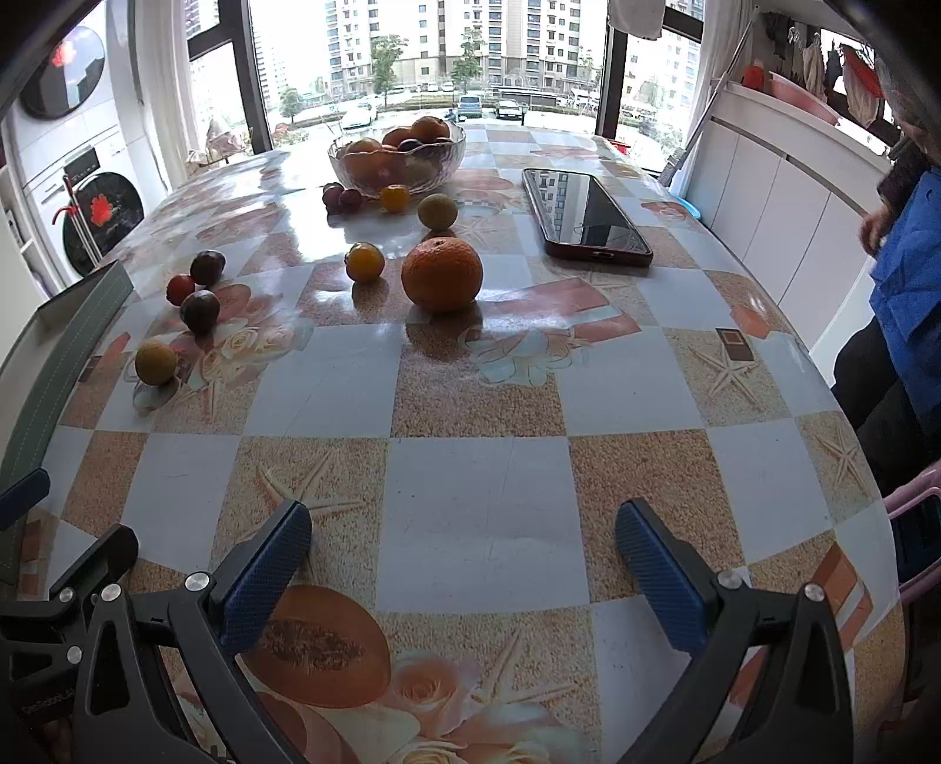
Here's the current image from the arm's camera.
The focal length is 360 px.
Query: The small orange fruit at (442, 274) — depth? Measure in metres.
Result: 0.155
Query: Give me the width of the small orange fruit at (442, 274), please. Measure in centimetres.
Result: 3.8
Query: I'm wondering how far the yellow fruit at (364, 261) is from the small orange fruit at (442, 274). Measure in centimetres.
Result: 5.2
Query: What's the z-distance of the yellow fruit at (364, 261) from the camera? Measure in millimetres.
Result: 178
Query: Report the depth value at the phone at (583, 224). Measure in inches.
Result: 8.6
